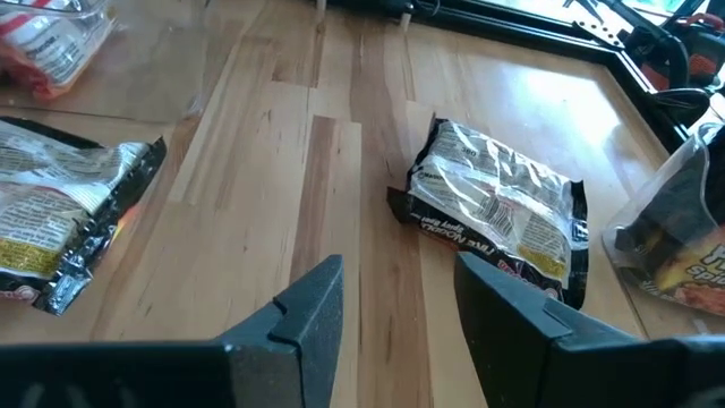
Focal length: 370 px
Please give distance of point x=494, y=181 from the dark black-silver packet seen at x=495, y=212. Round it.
Approximately 3 cm.
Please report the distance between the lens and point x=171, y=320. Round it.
Roughly 20 cm.
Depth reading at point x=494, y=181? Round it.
The camera is 27 cm from point x=494, y=181.
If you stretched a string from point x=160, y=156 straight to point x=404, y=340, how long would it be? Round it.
Approximately 20 cm.
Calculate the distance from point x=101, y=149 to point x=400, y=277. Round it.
Somewhere around 21 cm.
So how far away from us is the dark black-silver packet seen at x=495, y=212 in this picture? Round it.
Around 25 cm.
